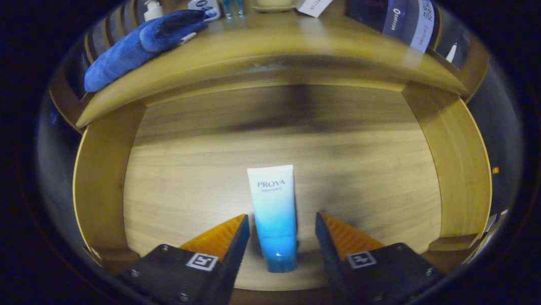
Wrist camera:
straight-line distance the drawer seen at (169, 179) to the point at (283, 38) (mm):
224
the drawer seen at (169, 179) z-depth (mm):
181
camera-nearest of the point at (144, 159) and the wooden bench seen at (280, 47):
wooden bench seen at (280, 47)
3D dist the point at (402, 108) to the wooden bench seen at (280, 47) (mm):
221
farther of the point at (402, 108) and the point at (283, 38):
point at (402, 108)
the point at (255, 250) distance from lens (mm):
140
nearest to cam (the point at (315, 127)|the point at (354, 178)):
point at (354, 178)
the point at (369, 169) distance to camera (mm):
163
